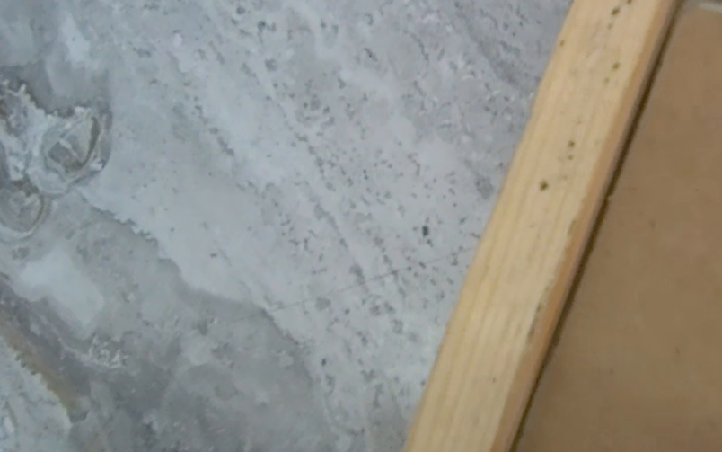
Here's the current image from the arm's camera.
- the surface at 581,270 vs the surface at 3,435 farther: The surface at 3,435
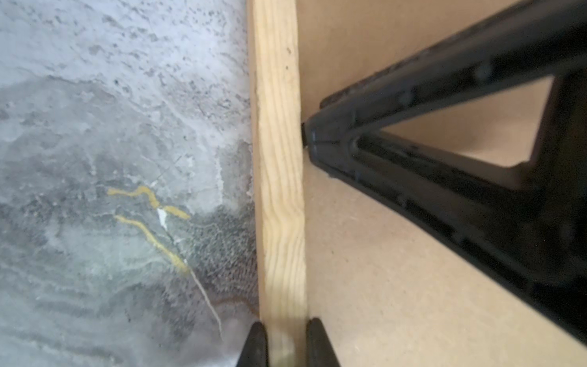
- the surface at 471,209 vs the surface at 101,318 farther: The surface at 101,318
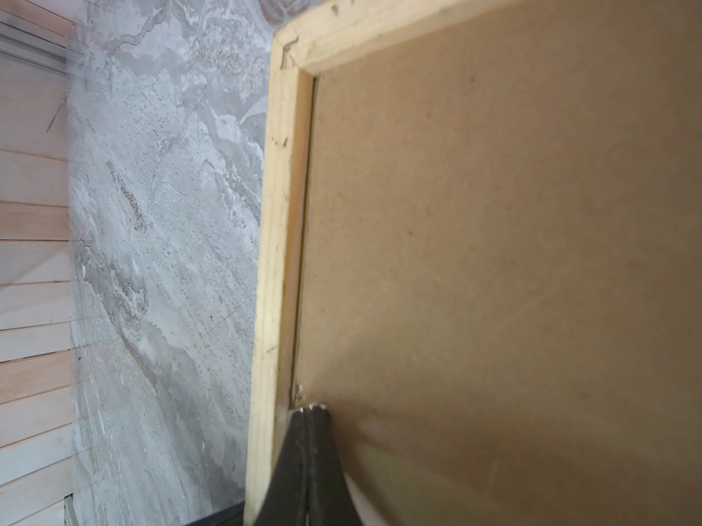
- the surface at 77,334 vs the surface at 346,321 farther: The surface at 77,334
